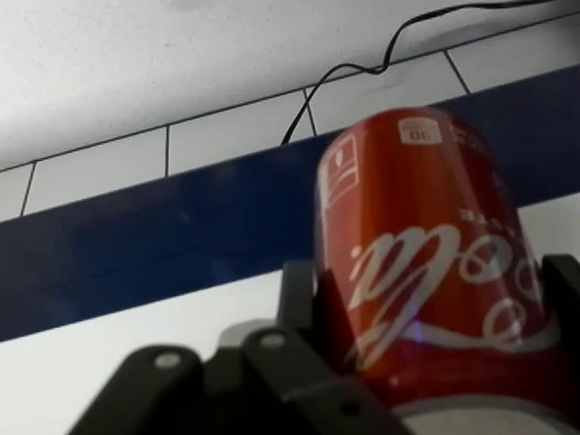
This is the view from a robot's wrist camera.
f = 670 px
Input: Judging from the image, how far is the surface at (x=530, y=393) from the surface at (x=28, y=369)? Reply in plain English.
Output: 20.3 cm or so.
Input: In this picture, how far from the camera is the surface at (x=142, y=330)? Reply in plain English.
Output: Its depth is about 25.1 cm.
Input: Which is closest to the camera between the surface at (x=54, y=18) and the surface at (x=505, y=405)? Reply in plain English.
Output: Going with the surface at (x=505, y=405).
Input: What's the camera's distance to the surface at (x=156, y=120)? Reply in plain English.
Output: It's 95.5 cm away.
Input: Could you estimate how far the surface at (x=530, y=393) is from the camera? Reply in plain English.
Output: I'd estimate 11.9 cm.
Input: distance from camera to the surface at (x=118, y=245)? Reply in plain English.
Output: Estimated at 27.3 cm.
Input: The surface at (x=28, y=369) is how far from the camera? Reply in plain English.
Output: It's 25.9 cm away.
